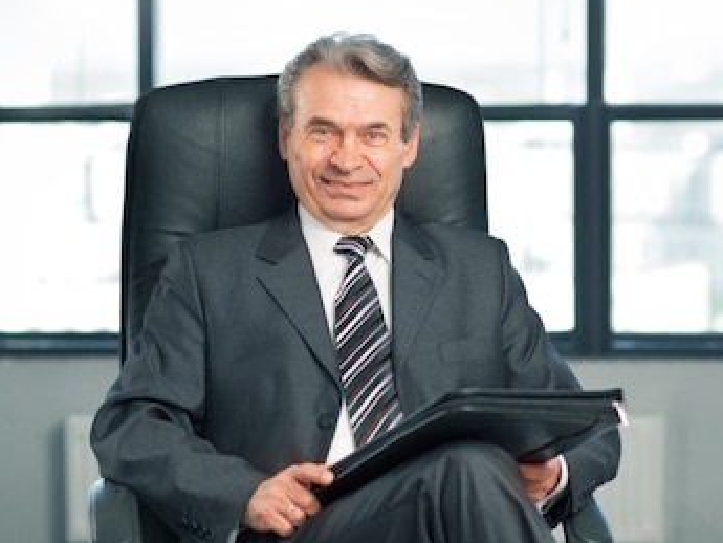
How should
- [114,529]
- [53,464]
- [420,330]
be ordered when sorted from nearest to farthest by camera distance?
[114,529] → [420,330] → [53,464]

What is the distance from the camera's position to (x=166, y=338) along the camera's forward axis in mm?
2557

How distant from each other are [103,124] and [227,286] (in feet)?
6.31

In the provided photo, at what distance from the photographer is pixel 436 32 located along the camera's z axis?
4414mm

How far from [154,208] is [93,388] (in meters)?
1.76

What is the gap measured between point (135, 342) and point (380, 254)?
39cm

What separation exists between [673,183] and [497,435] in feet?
7.67

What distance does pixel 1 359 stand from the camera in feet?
14.4

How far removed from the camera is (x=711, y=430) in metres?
4.32

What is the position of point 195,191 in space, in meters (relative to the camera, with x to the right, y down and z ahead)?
(-0.25, -0.12, 2.70)

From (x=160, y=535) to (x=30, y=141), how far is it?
221 centimetres

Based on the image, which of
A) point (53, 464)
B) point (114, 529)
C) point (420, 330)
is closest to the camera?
point (114, 529)

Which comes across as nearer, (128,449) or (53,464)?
(128,449)

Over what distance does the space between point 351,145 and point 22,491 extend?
2.08 m

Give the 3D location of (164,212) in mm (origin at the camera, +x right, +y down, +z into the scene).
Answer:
(-299, -89, 2689)

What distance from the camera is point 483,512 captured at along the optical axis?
2064 mm

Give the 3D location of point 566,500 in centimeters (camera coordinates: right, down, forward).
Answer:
(27, 30, 234)

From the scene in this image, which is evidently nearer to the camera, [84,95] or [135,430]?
[135,430]

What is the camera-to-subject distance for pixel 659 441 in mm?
4254

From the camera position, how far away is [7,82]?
4.45 metres

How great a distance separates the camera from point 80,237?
4.44 meters

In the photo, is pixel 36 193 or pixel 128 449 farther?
pixel 36 193

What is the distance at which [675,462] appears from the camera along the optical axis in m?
4.33
